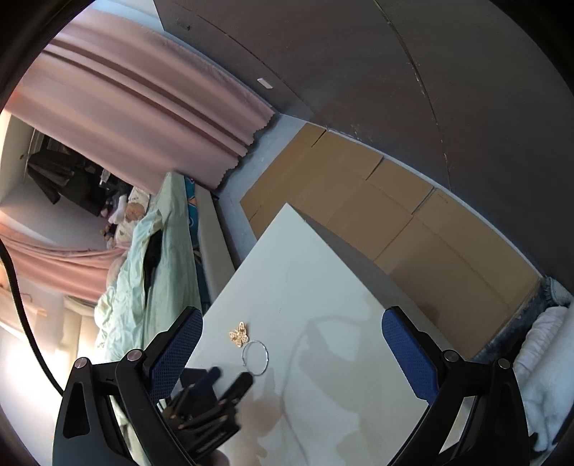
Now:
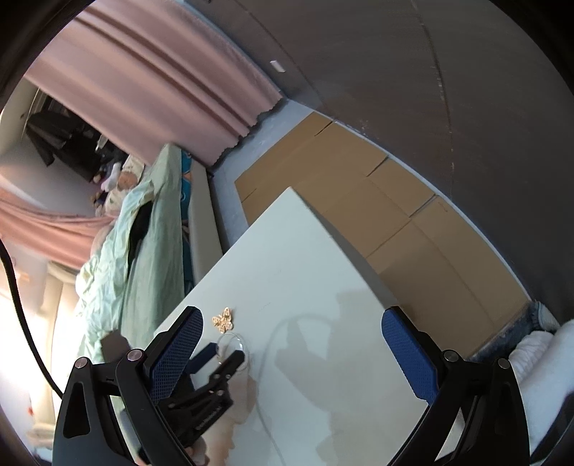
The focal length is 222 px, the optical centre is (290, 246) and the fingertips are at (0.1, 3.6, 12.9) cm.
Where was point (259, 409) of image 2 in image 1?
[287, 415]
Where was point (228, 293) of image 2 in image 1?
[242, 308]
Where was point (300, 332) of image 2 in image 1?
[320, 334]
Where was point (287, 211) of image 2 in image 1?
[288, 225]
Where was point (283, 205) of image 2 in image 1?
[284, 221]
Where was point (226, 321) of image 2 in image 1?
[242, 334]
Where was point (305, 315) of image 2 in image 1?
[321, 318]
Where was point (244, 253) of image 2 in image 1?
[253, 269]
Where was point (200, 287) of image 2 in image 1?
[215, 306]
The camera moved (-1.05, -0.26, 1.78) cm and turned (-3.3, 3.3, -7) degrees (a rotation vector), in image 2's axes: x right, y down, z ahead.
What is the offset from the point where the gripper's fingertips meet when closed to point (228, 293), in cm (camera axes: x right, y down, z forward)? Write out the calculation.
Match in image 1: (242, 308)
Lens distortion: small
Corrected for the turn = (242, 308) rotated by (3.3, -3.3, 7) degrees = (223, 288)
Shift in x = 223 - 228 = -5 px, too small to triangulate
Depth by eye ≈ 29.9 cm
Right of the camera ≈ -8.7 cm
Down from the camera ≈ 6.6 cm
Offset = (right, down, depth) - fingertips = (-8.7, 6.6, 29.9) - (0.1, 3.6, 12.9) = (-8.8, 3.0, 17.0) cm
Between the fingers? no
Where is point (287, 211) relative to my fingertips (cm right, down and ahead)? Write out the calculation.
Match in image 1: (288, 225)
Lens distortion: small
Corrected for the turn = (288, 225) rotated by (3.3, -3.3, 7) degrees = (279, 211)
Shift in x = 279 - 287 = -8 px, too small to triangulate
Depth by eye ≈ 28.4 cm
Right of the camera = (x - centre x) * depth / focal length = (287 - 290) * 28.4 / 222 = -0.4 cm
Down from the camera = (y - centre y) * depth / focal length = (211 - 246) * 28.4 / 222 = -4.5 cm
Offset = (right, down, depth) - fingertips = (-0.4, -4.5, 28.4) - (0.1, 3.6, 12.9) = (-0.5, -8.1, 15.5) cm
Between the fingers? no
